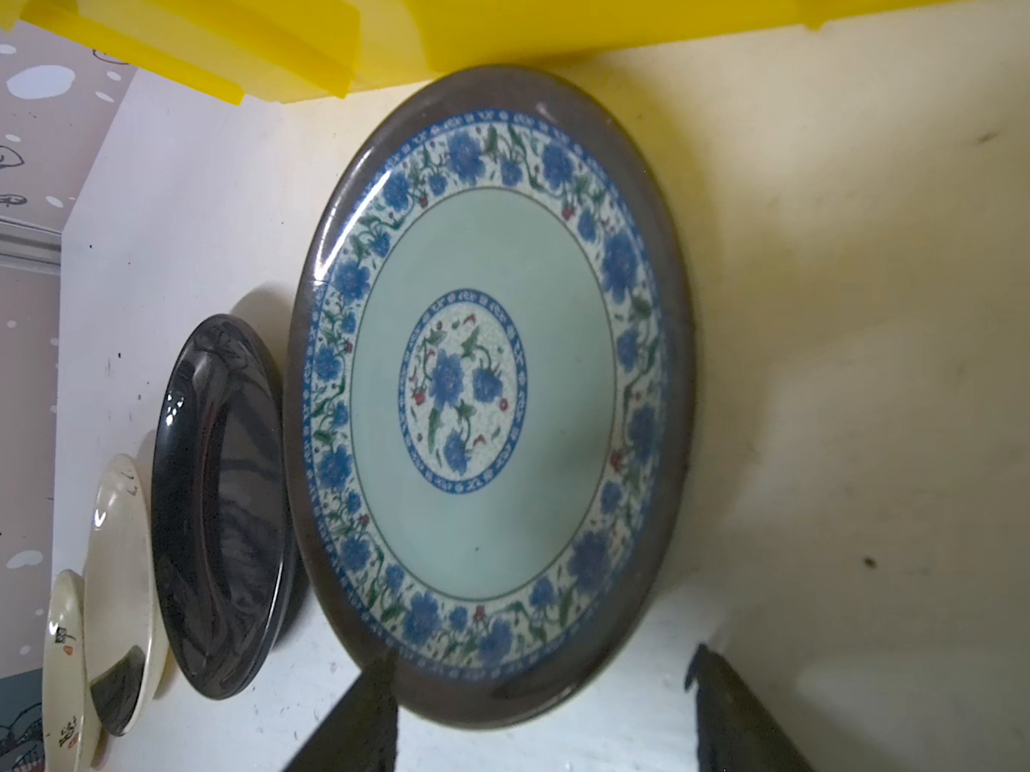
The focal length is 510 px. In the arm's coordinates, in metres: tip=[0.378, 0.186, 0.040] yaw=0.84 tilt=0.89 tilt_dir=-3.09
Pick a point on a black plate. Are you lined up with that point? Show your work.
Black plate: at (225, 558)
Going straight down, the gripper lands at: (569, 665)
Gap right in the image: about -0.208 m
Gap up in the image: about -0.008 m (measured parallel to the ground, though from here the point appears above the landing spot)
Image right, in the arm's axes = (cos(yaw), sin(yaw)) = (cos(0.84), sin(0.84)) = (0.667, 0.745)
Image up, in the arm's axes = (-sin(yaw), cos(yaw)) = (-0.745, 0.667)
Move = gap right * image right + gap up * image up = -0.208 * (0.667, 0.745) + (-0.008) * (-0.745, 0.667) = (-0.133, -0.160) m
Goal = tip + move = (0.378, 0.186) + (-0.133, -0.160) = (0.245, 0.026) m
Distance to move = sqrt((-0.133)^2 + (-0.160)^2) = 0.208 m
Lined up (within 0.02 m)? 0.208 >= 0.02, so no
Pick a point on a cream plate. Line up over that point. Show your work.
Cream plate: at (120, 611)
Going straight down, the gripper lands at: (569, 665)
Gap right in the image: about -0.376 m
Gap up in the image: about -0.059 m (measured parallel to the ground, though from here the point appears above the landing spot)
Image right, in the arm's axes = (cos(yaw), sin(yaw)) = (cos(0.84), sin(0.84)) = (0.667, 0.745)
Image up, in the arm's axes = (-sin(yaw), cos(yaw)) = (-0.745, 0.667)
Move = gap right * image right + gap up * image up = -0.376 * (0.667, 0.745) + (-0.059) * (-0.745, 0.667) = (-0.207, -0.319) m
Goal = tip + move = (0.378, 0.186) + (-0.207, -0.319) = (0.171, -0.133) m
Distance to move = sqrt((-0.207)^2 + (-0.319)^2) = 0.380 m
Lined up before moving (within 0.02 m)? 0.380 >= 0.02, so no
